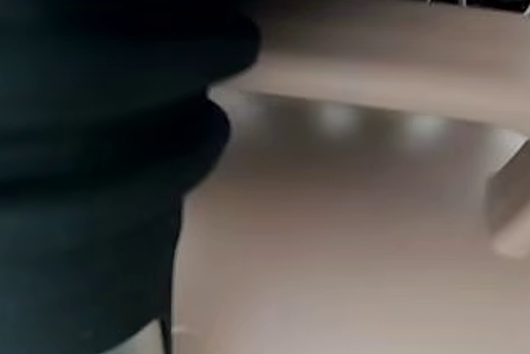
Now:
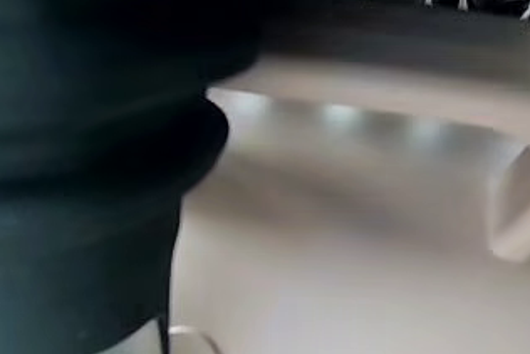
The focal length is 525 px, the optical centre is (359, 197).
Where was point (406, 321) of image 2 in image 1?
out of view
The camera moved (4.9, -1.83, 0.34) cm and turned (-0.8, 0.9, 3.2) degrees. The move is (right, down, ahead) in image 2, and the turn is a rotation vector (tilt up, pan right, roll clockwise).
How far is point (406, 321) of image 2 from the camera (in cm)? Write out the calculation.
Match in image 1: out of view, so can't triangulate
Depth by eye: about 9.5 cm
